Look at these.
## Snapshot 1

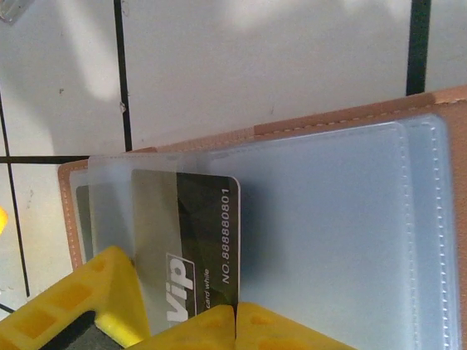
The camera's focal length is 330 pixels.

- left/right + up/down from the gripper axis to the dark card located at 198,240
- Move the gripper 0.4 in to the left and 0.7 in up.
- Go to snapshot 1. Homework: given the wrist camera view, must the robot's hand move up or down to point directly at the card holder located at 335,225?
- Move up in the image.
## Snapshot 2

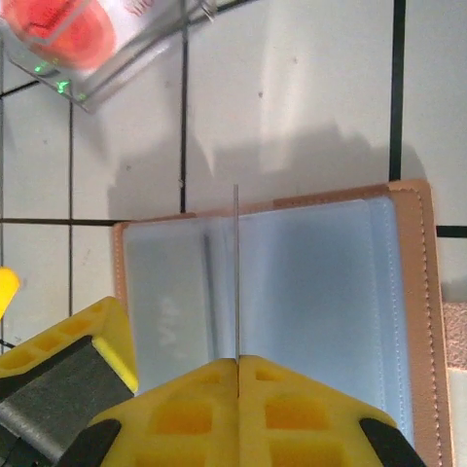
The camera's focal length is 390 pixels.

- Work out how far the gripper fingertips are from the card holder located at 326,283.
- The card holder located at 326,283 is 2.5 in away.
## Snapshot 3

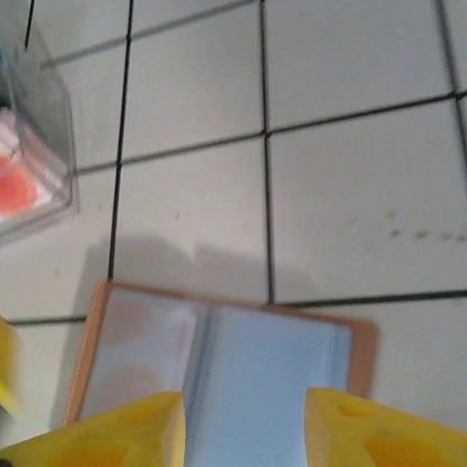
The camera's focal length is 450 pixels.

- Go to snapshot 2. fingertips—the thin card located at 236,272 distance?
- Looks like 2.8 in.
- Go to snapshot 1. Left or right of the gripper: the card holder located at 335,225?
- Right!
